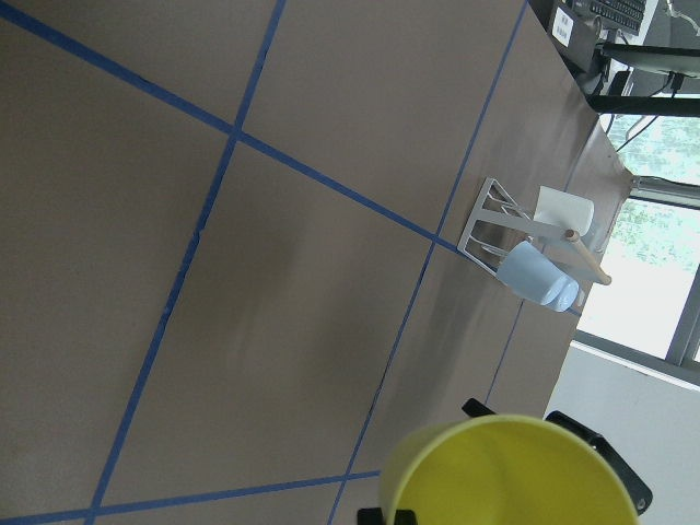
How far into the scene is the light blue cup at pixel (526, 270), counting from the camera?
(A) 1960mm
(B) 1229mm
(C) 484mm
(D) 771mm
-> D
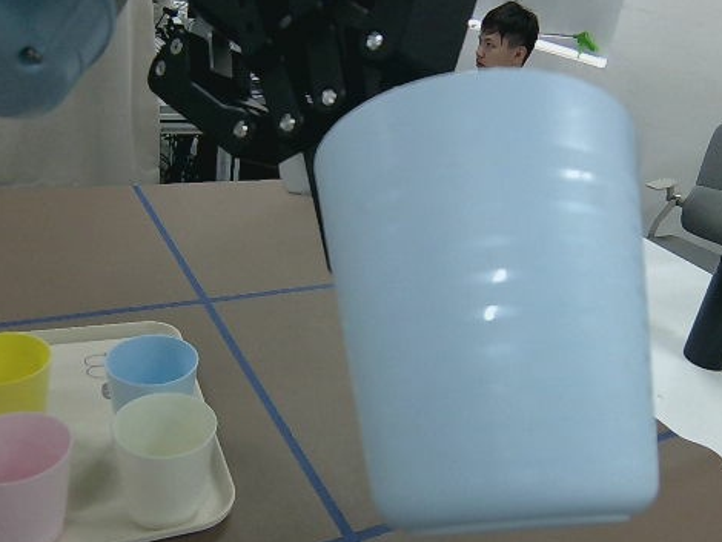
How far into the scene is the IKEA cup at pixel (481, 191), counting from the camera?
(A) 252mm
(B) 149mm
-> B
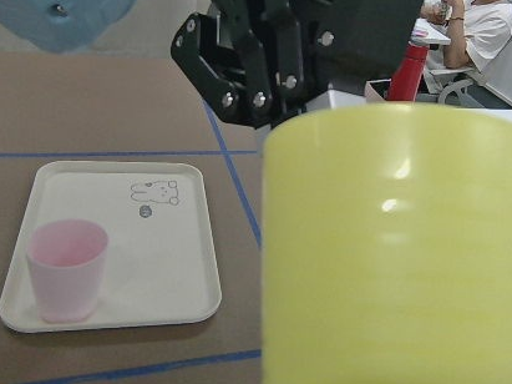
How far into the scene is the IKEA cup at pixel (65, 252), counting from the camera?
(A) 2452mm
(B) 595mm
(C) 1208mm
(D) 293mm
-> B
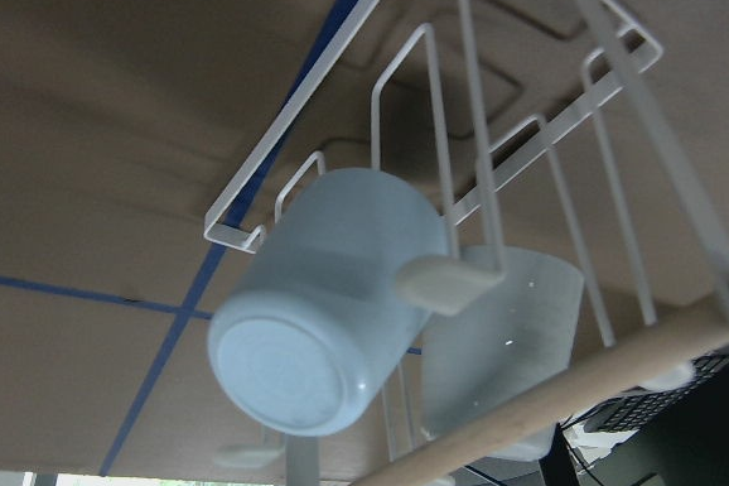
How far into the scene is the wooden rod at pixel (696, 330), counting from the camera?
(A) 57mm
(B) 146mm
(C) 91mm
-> B
